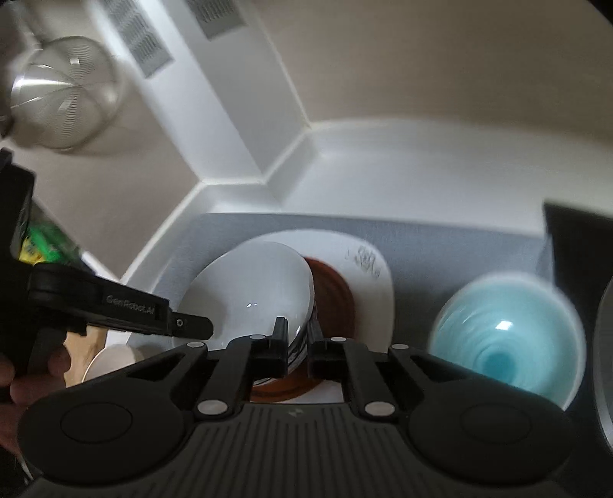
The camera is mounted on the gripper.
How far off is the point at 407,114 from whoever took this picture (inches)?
13.8 inches

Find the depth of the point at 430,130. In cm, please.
34.1 centimeters

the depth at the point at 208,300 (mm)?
198 millimeters

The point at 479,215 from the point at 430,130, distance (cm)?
14.9 centimeters

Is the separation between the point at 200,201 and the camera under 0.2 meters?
no

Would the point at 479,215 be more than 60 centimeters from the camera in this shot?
no

